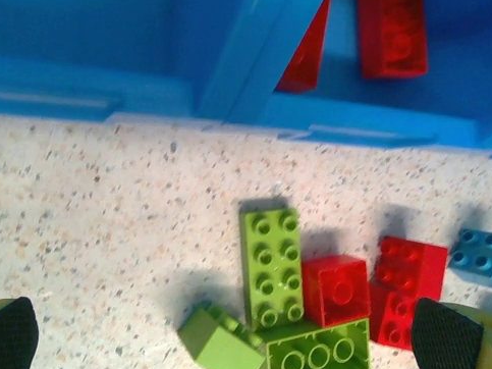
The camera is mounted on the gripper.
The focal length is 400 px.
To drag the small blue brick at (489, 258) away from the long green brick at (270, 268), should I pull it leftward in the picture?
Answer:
no
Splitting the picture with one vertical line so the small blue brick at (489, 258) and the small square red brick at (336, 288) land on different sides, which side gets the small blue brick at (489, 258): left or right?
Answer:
right
